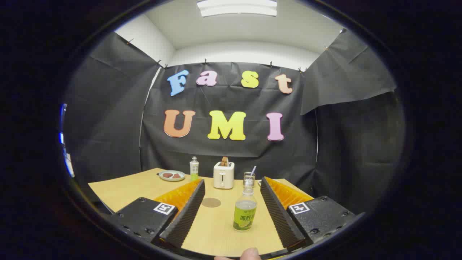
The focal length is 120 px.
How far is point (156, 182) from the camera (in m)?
0.547
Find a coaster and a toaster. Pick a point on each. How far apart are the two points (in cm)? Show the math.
Coaster: at (211, 202), depth ≈ 43.2 cm
Toaster: at (223, 174), depth ≈ 62.3 cm
Offset across the image ≈ 10.3 cm
Depth offset = 62.3 − 43.2 = 19.1 cm
Distance = √(offset across the image² + depth offset²) = √(10.3² + 19.1²) = 21.7 cm
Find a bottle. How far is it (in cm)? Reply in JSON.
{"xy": [245, 210], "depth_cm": 22.2}
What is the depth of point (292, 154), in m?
0.934
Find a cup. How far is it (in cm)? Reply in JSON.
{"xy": [249, 179], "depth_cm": 67.9}
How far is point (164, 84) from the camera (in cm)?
105.7
